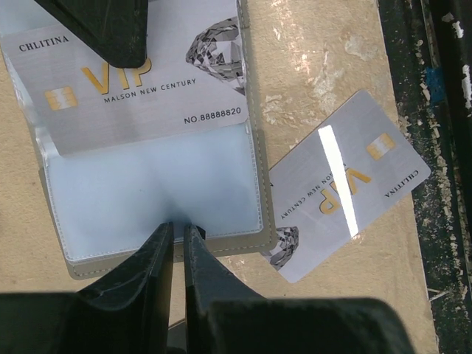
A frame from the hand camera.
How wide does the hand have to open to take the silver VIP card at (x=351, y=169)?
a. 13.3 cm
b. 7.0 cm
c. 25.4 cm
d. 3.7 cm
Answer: b. 7.0 cm
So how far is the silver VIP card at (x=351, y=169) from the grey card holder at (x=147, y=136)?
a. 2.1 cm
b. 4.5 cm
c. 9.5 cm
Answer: c. 9.5 cm
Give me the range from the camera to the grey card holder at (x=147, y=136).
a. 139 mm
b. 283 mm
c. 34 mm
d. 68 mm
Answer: a. 139 mm
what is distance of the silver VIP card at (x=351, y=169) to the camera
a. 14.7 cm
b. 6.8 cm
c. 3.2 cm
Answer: a. 14.7 cm
